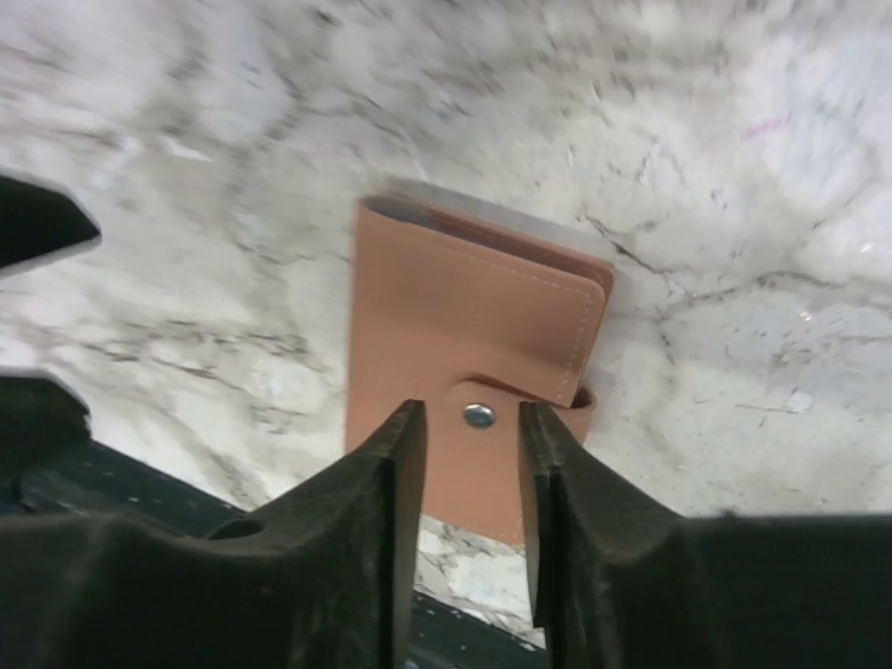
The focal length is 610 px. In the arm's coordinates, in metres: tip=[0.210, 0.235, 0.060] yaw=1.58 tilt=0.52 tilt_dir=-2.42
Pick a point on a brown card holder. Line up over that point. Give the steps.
Brown card holder: at (478, 298)
Spot straight below the gripper: (513, 357)
Gap right in the image: about -0.011 m
Gap up in the image: about 0.016 m
Image right, in the arm's axes = (cos(yaw), sin(yaw)) = (cos(1.58), sin(1.58)) = (-0.009, 1.000)
Image up, in the arm's axes = (-sin(yaw), cos(yaw)) = (-1.000, -0.009)
Move = gap right * image right + gap up * image up = -0.011 * (-0.009, 1.000) + 0.016 * (-1.000, -0.009) = (-0.016, -0.011) m
Goal = tip + move = (0.210, 0.235) + (-0.016, -0.011) = (0.194, 0.224) m
Length of the move = sqrt((-0.016)^2 + (-0.011)^2) = 0.019 m
Lined up before the move (within 0.02 m)? 0.019 < 0.02, so yes
